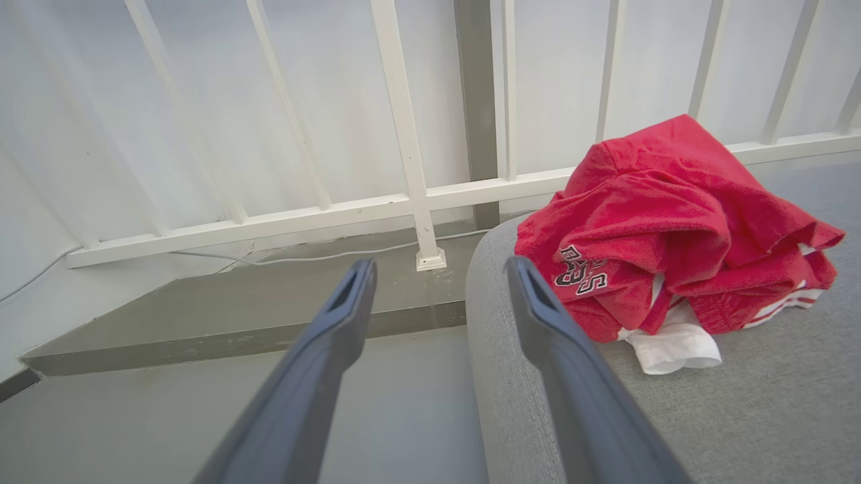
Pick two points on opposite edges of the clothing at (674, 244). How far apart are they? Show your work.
Physical span ~ 14.9 cm
Opposite edges: (583, 160), (757, 321)
Span in pixels = sqrt((757 - 583)**2 + (321 - 160)**2) = 237 px
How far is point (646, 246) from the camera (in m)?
0.183
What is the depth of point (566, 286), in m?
0.237
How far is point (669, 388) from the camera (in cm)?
20.8
